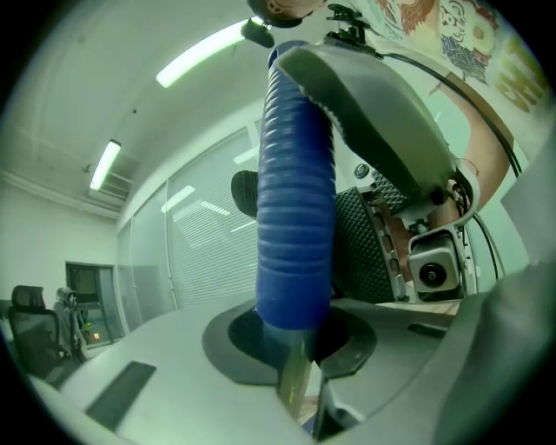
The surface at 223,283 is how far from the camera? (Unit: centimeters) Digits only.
88.7
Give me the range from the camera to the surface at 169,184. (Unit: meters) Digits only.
1.341
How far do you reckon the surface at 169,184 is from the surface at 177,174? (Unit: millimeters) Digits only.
175
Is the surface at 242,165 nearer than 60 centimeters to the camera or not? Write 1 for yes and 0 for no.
0
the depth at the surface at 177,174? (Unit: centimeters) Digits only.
133.1
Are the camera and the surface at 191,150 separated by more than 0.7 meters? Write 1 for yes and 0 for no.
1
